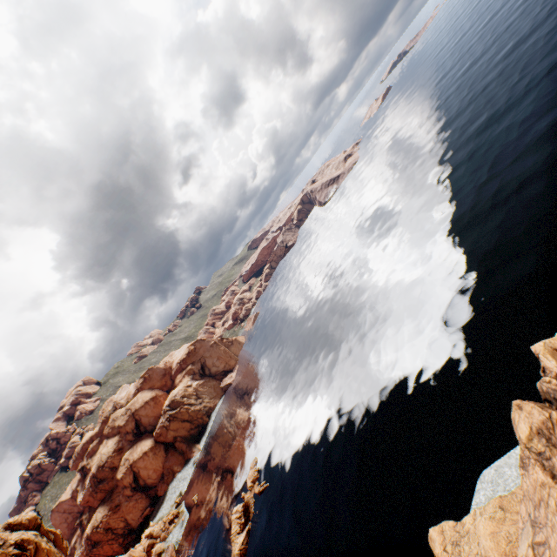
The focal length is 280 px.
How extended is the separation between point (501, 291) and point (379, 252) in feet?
105

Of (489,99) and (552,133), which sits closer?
(552,133)

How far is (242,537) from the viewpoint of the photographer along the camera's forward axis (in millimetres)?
43719

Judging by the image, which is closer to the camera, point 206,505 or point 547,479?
point 547,479

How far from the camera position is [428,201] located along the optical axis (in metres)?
57.3

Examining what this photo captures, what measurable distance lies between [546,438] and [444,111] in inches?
3651

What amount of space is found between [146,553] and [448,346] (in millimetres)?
82696

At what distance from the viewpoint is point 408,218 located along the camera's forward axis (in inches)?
2382

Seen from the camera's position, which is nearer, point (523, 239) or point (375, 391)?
point (523, 239)

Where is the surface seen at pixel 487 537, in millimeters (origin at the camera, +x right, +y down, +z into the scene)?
(12800, 15834, 17031)

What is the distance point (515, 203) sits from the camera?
37344mm

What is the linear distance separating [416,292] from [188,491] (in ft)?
264

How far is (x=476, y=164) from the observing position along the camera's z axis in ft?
166

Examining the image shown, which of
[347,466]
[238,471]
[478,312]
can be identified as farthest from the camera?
[238,471]

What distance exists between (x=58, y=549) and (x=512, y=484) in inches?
2276

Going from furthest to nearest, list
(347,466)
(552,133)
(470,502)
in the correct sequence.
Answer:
(552,133) > (347,466) > (470,502)

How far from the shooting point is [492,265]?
1366 inches

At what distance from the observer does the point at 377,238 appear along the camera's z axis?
67875 mm

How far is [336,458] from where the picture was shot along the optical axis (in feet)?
125

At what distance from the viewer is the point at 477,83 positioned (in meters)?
71.1

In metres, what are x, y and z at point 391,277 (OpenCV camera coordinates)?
(21.33, -0.25, 52.72)

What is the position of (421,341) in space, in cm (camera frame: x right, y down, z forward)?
(1915, 844, 3725)

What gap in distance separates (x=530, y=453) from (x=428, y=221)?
46.5m
